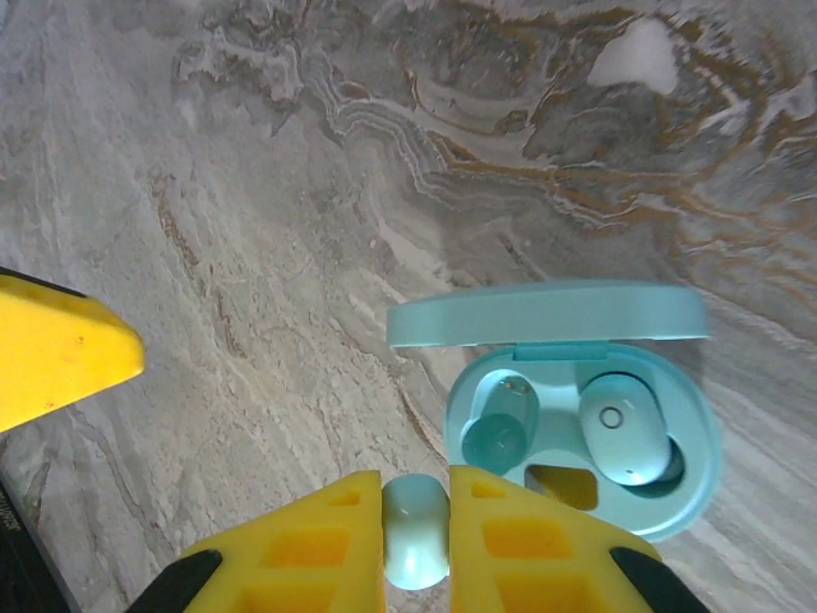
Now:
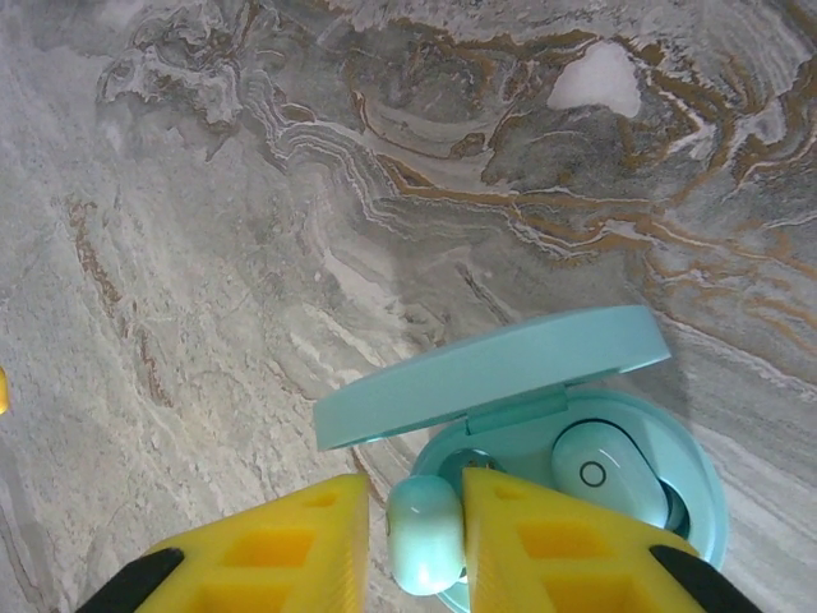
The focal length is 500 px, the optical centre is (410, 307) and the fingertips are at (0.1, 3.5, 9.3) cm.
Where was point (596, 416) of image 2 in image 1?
[620, 371]
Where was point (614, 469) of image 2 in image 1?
[630, 416]
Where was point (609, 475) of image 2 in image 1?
[625, 421]
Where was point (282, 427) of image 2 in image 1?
[342, 377]
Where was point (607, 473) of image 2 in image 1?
[623, 418]
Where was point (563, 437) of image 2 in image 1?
[592, 384]
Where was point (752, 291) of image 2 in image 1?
[772, 261]
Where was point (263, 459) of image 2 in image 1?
[325, 404]
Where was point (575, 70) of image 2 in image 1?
[615, 48]
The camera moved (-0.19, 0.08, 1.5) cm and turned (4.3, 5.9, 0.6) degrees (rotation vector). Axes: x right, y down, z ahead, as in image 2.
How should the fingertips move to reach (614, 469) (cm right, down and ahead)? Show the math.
Match in image 1: (630, 416)
Lens distortion: small
Without the rotation = (630, 416) rotated by (-4.3, -5.9, -0.6) degrees = (576, 449)
Disparity in x = 576 − 614 = -38 px
Pixels from centre = 576 − 410 = 166 px
Depth = (focal length × move right − pixels from centre × move ahead) ÷ disparity = (500 × (-0.19) − 166 × 1.5) ÷ (-38) = (-95 − 249) ÷ (-38) = -344 ÷ (-38) = 9.1 cm
Right of the camera = (x − centre x) × depth ÷ focal length = (614 − 410) × 9.1 ÷ 500 = 3.7 cm
Down from the camera = (y − centre y) × depth ÷ focal length = (469 − 307) × 9.1 ÷ 500 = 2.9 cm
From the fingertips = (right, down, depth) − fingertips = (3.7, 2.9, 9.1) − (0.1, 3.5, 9.3) = (3.6, -0.6, -0.2) cm
Between the fingers? maybe
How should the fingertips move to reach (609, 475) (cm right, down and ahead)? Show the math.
Match in image 1: (625, 421)
Lens distortion: small
Without the rotation = (625, 421) rotated by (-4.3, -5.9, -0.6) degrees = (571, 454)
Disparity in x = 571 − 609 = -38 px
Pixels from centre = 571 − 410 = 161 px
Depth = (focal length × move right − pixels from centre × move ahead) ÷ disparity = (500 × (-0.19) − 161 × 1.5) ÷ (-38) = (-95 − 241.5) ÷ (-38) = -336.5 ÷ (-38) = 8.9 cm
Right of the camera = (x − centre x) × depth ÷ focal length = (609 − 410) × 8.9 ÷ 500 = 3.5 cm
Down from the camera = (y − centre y) × depth ÷ focal length = (475 − 307) × 8.9 ÷ 500 = 3.0 cm
From the fingertips = (right, down, depth) − fingertips = (3.5, 3.0, 8.9) − (0.1, 3.5, 9.3) = (3.4, -0.5, -0.4) cm
Between the fingers? maybe
